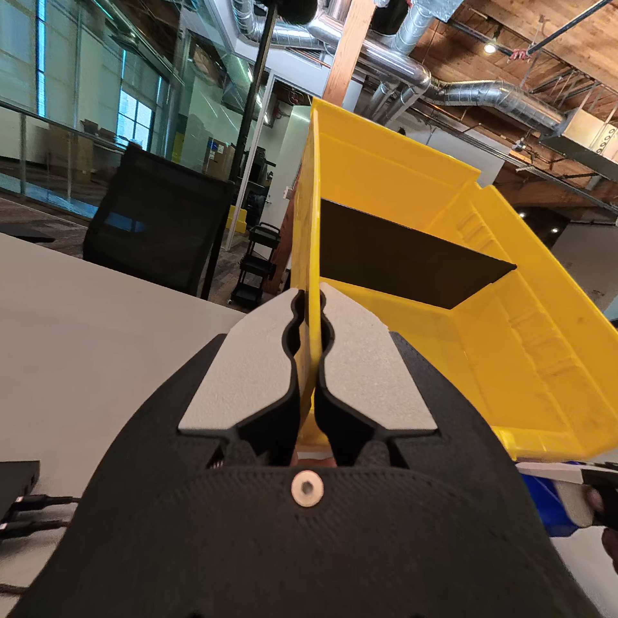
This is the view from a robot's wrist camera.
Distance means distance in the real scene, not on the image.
direct distance the point at (x=175, y=96)–the point at (x=506, y=87) = 4.62 metres
direct distance the point at (x=481, y=91)–the point at (x=546, y=248) = 3.74 metres
direct distance the point at (x=62, y=239)–the point at (x=240, y=49) = 3.07 metres
